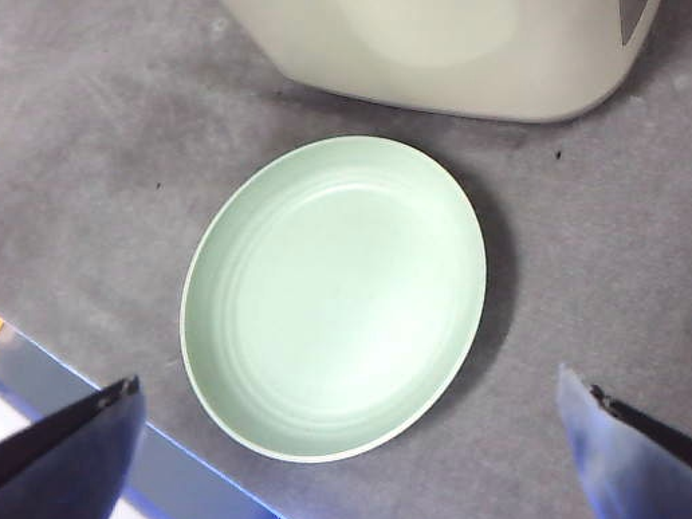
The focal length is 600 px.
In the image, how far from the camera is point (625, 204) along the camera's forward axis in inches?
12.56

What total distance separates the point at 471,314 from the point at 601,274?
7.0cm

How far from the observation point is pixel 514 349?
31.7 cm

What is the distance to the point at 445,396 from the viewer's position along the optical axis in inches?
12.77

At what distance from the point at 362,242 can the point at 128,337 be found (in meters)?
0.19

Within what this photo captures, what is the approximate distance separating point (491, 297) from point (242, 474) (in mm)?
182

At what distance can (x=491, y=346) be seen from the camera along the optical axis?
323 millimetres

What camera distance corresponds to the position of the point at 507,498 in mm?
295

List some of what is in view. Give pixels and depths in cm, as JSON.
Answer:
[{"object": "plate", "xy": [333, 291], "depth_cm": 37.0}]

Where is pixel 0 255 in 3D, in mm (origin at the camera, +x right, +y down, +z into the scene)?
(-296, -3, 528)

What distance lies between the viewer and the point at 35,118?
1.885 feet

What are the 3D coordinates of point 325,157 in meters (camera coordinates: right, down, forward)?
(-0.013, -0.066, 0.393)

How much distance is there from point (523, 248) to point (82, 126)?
40.5cm

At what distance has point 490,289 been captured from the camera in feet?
1.10

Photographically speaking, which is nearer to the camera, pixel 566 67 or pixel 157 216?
pixel 566 67

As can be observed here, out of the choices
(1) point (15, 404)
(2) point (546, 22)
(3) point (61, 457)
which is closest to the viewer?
(3) point (61, 457)

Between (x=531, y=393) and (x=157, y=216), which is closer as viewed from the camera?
(x=531, y=393)

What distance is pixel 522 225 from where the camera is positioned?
1.111 ft
